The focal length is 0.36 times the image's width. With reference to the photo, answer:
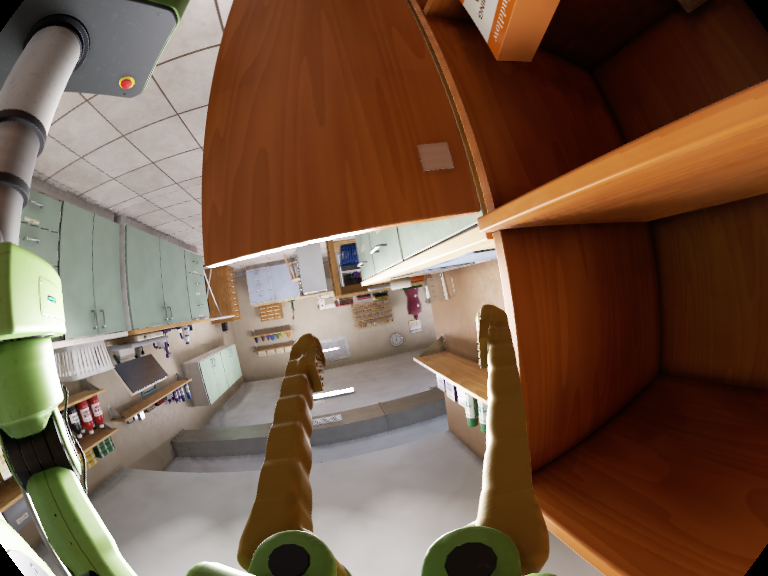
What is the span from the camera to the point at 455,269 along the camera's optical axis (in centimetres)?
136.3

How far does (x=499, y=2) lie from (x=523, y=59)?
0.278 feet

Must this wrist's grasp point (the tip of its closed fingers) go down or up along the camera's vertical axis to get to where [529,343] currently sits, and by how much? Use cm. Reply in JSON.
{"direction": "down", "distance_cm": 3.3}

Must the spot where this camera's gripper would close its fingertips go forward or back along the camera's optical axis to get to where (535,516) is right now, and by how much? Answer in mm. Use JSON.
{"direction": "back", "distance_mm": 134}

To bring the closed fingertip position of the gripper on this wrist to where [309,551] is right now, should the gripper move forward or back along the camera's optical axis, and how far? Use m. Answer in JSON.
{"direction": "back", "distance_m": 0.134}

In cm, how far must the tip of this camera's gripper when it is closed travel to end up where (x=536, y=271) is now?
21.6

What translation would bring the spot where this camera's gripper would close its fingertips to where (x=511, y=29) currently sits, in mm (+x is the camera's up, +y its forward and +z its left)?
(307, 11, -127)

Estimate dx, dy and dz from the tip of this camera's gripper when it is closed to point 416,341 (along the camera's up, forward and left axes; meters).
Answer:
(-1.125, 5.734, -0.693)

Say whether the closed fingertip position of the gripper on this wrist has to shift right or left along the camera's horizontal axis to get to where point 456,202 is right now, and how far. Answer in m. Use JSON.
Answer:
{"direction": "right", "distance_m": 0.068}

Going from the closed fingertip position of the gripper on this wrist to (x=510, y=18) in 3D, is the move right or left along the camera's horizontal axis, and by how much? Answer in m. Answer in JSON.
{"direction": "right", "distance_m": 0.120}

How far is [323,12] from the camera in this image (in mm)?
287

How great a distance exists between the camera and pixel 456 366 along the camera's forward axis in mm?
1299

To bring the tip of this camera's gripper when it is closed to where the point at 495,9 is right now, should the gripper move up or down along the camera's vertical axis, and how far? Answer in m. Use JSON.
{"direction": "up", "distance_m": 0.341}

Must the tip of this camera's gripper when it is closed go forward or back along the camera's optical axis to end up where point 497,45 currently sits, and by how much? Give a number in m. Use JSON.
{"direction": "forward", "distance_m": 0.047}

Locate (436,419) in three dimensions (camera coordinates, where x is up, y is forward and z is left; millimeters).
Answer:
(-1356, 2614, -541)

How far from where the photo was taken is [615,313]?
33.1 centimetres

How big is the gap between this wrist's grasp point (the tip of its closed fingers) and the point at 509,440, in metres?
0.11

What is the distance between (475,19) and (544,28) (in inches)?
4.32

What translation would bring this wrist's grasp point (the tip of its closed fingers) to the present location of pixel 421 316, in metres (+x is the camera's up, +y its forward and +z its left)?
(-0.585, 5.782, -0.802)

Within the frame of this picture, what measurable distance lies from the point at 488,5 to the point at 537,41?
0.235 ft
